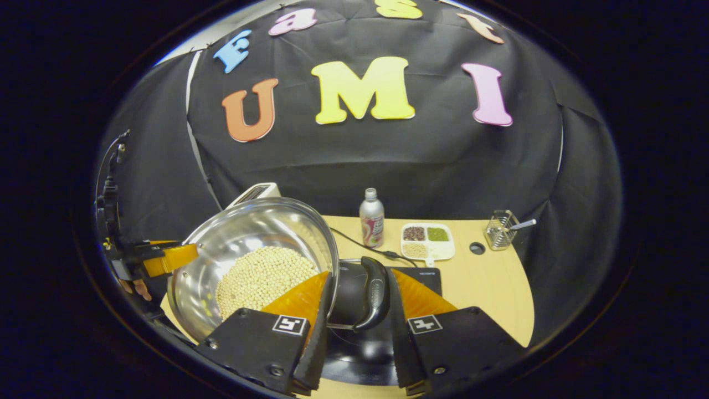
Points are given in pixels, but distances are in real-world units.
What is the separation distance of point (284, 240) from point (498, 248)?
0.569 metres

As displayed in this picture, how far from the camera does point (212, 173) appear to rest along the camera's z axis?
709mm

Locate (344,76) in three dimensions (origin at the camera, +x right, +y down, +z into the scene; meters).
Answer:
(-0.042, -0.527, 0.491)

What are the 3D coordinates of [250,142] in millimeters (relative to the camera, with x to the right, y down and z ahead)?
(-467, -310, 645)

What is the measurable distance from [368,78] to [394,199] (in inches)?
21.80

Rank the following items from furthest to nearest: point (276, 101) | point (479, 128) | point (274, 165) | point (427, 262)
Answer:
point (274, 165) → point (276, 101) → point (479, 128) → point (427, 262)

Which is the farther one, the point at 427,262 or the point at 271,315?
the point at 427,262

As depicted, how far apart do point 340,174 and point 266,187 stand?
297 millimetres

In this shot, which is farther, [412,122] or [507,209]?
[507,209]

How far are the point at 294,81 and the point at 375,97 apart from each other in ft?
1.100

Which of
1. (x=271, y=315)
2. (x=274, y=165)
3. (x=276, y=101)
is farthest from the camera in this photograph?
(x=274, y=165)

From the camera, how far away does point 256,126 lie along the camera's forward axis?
609 millimetres

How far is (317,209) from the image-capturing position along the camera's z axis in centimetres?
82.3

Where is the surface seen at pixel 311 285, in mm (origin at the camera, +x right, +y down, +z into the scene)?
(-30, 63, 107)

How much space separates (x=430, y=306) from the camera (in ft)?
0.248

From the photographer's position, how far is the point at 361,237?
0.566 metres

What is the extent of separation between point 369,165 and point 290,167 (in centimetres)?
33.9

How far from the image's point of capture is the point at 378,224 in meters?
0.470

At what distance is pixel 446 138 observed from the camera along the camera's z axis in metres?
0.538

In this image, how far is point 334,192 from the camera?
757 mm

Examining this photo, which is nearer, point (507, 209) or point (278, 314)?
point (278, 314)

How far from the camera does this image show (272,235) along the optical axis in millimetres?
232

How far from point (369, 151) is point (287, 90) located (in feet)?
1.473
